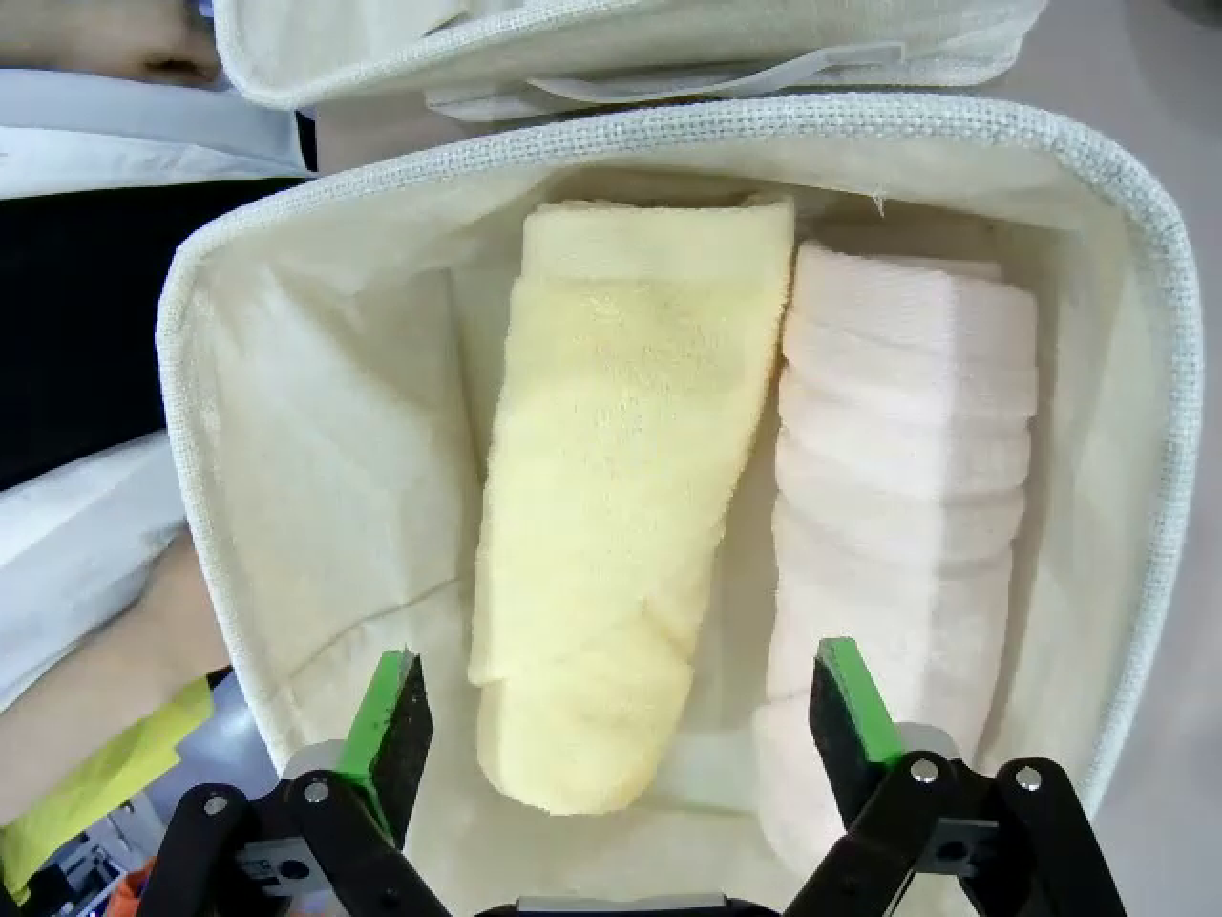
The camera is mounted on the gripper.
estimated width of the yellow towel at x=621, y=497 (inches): 2.9
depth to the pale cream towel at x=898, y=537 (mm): 178
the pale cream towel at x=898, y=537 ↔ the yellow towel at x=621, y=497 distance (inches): 3.1
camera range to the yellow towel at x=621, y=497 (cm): 19.6
